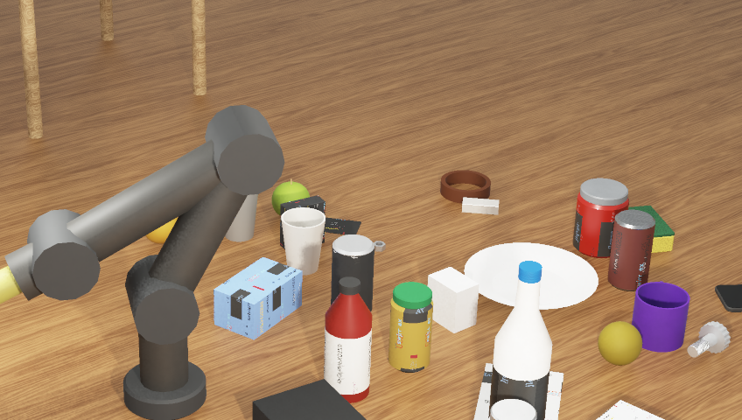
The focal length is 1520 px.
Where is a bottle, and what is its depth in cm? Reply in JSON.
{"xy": [348, 342], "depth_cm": 215.4}
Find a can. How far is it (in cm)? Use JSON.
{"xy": [353, 263], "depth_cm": 235.6}
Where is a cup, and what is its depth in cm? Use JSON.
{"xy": [303, 238], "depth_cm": 248.6}
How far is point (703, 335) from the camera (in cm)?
235.6
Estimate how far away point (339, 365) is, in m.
2.174
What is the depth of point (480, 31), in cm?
357.6
